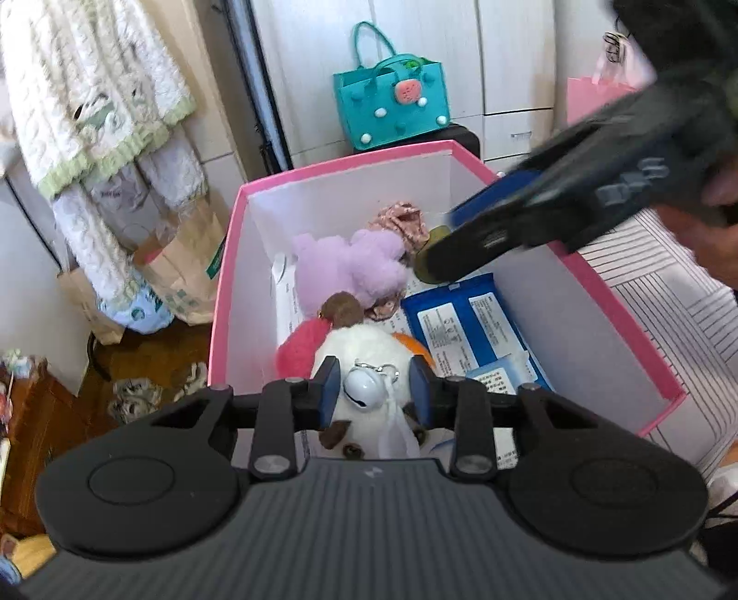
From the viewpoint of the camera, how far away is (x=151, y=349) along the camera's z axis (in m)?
1.103

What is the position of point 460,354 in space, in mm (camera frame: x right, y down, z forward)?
(63, 48, 232)

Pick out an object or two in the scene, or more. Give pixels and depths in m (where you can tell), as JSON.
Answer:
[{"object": "lilac plush", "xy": [351, 268], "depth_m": 0.253}, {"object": "white plush toy", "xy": [369, 369], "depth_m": 0.145}, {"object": "teal bag", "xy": [392, 106], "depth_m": 0.781}, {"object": "pink-rimmed box", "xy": [351, 166], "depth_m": 0.284}, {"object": "pink pom-pom", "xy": [300, 346], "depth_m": 0.226}, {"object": "quilted robe", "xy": [92, 93]}]

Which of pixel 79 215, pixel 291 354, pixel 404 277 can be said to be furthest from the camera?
pixel 79 215

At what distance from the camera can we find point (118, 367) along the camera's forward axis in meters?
1.050

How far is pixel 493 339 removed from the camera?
0.775ft

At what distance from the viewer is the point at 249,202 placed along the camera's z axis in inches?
11.13

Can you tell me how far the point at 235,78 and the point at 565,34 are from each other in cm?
116.2

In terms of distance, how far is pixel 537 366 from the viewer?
21.5 cm

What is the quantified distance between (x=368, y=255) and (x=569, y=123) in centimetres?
106.2

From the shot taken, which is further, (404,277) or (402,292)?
(402,292)

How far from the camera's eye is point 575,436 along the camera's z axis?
0.198 ft

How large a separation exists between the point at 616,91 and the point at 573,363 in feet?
3.136

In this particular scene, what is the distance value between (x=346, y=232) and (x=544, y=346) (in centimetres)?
20.3

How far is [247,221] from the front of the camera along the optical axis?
0.272m

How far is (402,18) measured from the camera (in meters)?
0.760

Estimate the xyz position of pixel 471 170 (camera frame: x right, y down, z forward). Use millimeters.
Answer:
(83, -95, 265)

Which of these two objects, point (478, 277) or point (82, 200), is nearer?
point (478, 277)
